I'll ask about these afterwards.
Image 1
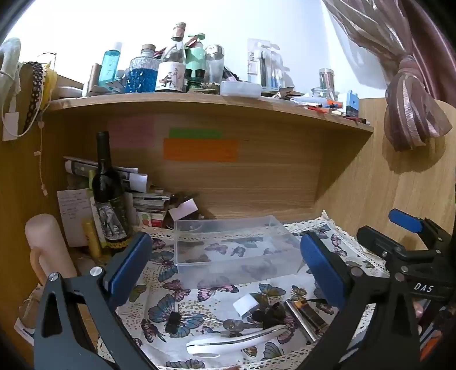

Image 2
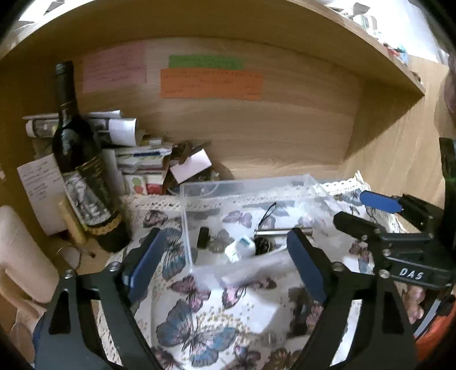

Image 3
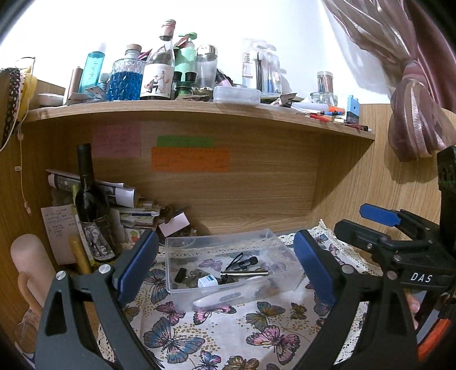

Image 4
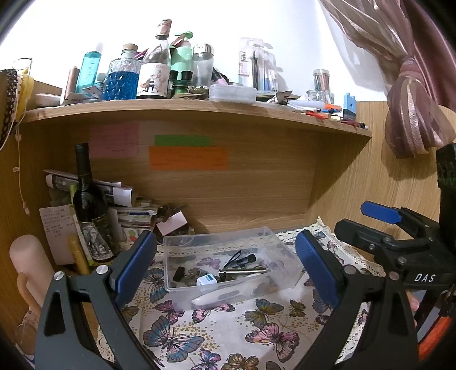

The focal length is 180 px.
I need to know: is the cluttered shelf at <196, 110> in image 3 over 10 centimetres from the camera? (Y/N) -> Y.
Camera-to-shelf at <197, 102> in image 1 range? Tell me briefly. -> Roughly 25.9 centimetres from the viewpoint.
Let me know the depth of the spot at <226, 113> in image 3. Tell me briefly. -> Maybe 23.5 centimetres.
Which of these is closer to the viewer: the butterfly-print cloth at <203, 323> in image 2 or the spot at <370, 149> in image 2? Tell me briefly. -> Looks like the butterfly-print cloth at <203, 323> in image 2.
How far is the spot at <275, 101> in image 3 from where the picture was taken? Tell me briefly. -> Roughly 25.8 centimetres.
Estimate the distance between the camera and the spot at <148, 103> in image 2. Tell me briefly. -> About 30.5 centimetres from the camera.
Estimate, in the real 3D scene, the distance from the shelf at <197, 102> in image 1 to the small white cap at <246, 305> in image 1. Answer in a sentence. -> It comes to 33.4 centimetres.
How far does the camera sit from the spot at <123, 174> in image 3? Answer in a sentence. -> Its depth is about 41.7 centimetres.
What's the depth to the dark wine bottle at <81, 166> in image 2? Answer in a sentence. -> I'd say 15.8 centimetres.
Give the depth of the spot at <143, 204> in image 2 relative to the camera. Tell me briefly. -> Around 28.9 centimetres.
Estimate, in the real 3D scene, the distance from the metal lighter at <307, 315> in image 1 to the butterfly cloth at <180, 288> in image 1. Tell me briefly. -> roughly 24.0 centimetres
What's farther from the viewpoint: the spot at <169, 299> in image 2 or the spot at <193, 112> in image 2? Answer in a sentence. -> It's the spot at <193, 112> in image 2.
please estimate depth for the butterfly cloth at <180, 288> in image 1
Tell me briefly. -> 29.2 centimetres, roughly.
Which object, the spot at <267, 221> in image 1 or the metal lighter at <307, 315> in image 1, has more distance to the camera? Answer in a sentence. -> It's the spot at <267, 221> in image 1.
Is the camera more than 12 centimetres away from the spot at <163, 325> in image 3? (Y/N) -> Y.
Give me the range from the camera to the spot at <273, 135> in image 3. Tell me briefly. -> 49.1 centimetres or so.
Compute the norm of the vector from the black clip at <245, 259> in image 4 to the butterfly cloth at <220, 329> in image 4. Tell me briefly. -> 17.9 centimetres
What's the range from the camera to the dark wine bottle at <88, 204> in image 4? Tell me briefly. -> 24.2 centimetres from the camera.
